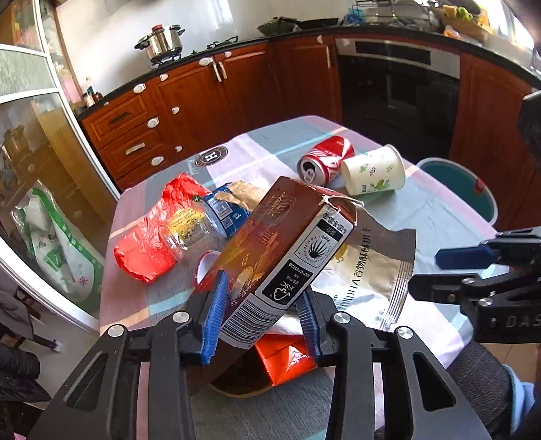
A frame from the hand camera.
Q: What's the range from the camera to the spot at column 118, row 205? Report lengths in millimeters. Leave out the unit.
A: 439
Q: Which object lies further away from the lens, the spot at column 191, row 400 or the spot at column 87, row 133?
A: spot at column 87, row 133
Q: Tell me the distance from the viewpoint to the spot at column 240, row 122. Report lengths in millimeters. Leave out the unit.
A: 1290
